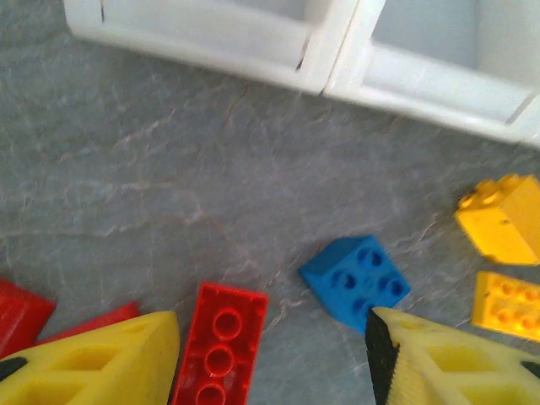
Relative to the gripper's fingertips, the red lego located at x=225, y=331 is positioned 2.0cm left, 4.5cm down and 4.0cm forward.
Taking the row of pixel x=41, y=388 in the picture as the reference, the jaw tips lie above it.
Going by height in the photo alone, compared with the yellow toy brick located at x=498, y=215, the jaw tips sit lower.
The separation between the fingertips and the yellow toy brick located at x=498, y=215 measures 15.3cm.
